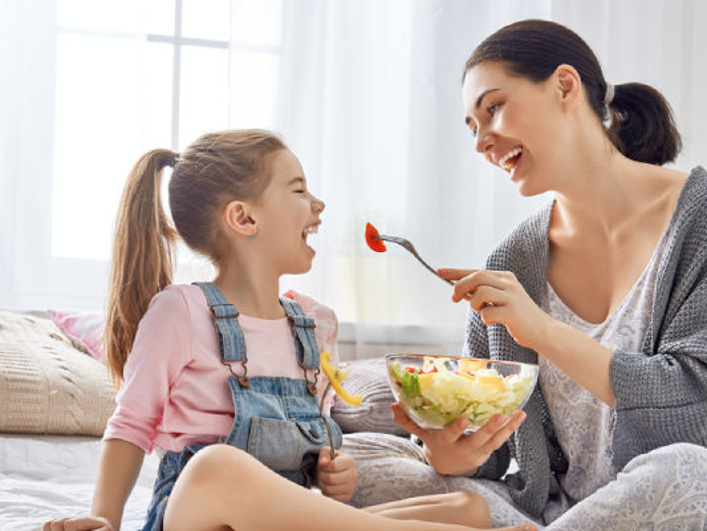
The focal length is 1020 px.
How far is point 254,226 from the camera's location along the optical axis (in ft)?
5.52

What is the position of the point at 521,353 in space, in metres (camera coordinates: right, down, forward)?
(0.29, 0.15, 1.71)

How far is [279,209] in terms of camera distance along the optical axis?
1.70 m

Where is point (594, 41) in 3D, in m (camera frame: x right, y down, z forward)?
(0.87, -0.81, 3.65)

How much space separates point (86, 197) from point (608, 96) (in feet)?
5.18

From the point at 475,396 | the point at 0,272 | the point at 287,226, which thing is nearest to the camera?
the point at 475,396

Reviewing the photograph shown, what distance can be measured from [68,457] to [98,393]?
0.17 meters

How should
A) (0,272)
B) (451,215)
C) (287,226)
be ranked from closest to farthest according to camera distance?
(287,226) → (0,272) → (451,215)

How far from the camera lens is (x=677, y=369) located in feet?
4.63

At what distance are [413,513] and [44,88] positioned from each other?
6.14 feet

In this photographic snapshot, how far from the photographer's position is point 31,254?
2775 mm

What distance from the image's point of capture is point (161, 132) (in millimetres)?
2946

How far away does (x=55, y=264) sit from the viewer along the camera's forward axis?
110 inches

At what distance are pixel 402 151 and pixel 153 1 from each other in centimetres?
88

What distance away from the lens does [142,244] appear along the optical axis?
68.2 inches

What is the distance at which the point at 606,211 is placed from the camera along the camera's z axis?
1.74 meters

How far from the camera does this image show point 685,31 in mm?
3846

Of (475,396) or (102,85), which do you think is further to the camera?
(102,85)

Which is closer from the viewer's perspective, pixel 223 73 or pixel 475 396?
pixel 475 396

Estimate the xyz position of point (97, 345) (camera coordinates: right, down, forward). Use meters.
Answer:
(-0.60, 0.19, 2.40)

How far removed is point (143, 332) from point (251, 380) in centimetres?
18

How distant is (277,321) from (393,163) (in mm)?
1626

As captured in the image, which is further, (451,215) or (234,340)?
(451,215)
